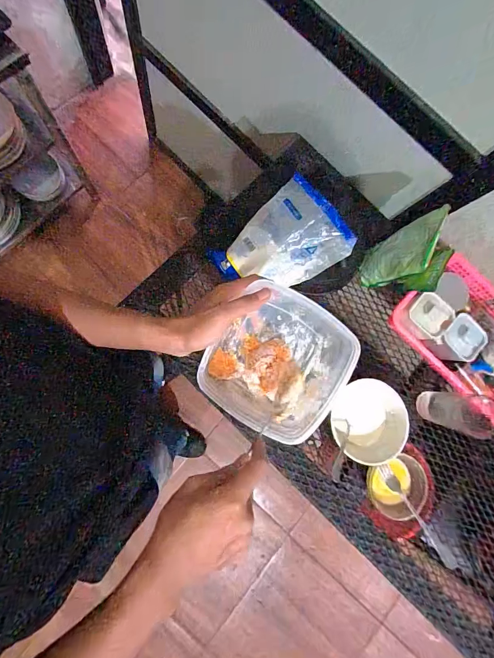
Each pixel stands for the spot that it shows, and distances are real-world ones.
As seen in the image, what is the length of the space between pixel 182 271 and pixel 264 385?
400 mm

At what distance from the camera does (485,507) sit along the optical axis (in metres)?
0.813

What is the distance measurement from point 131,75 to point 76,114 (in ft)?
1.091

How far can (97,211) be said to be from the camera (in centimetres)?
138.4

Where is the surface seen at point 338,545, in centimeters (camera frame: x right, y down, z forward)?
(34.8, 81.3, 147.8)

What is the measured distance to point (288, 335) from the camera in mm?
481

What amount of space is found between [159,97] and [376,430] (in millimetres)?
1293

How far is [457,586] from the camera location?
31.05 inches

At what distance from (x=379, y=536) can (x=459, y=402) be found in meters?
0.314

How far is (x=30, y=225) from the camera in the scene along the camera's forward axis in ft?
4.080

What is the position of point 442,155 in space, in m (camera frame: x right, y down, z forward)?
(0.370, -0.340, 0.628)

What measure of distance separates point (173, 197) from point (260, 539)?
1.460 m

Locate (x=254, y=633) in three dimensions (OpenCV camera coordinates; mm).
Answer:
(22, 1164, 1525)

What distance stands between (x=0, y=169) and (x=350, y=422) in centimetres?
118.1

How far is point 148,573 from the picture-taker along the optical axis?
0.331 metres

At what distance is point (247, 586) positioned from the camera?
57.91 inches

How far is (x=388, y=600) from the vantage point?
1530 millimetres

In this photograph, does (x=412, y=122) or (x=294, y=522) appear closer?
(x=412, y=122)

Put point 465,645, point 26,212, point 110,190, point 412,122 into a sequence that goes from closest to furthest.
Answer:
point 412,122 < point 465,645 < point 26,212 < point 110,190

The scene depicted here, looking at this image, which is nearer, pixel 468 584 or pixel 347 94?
pixel 347 94

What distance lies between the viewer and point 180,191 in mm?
1453

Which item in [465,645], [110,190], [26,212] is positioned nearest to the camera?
[465,645]

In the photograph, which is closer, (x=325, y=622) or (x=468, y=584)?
(x=468, y=584)
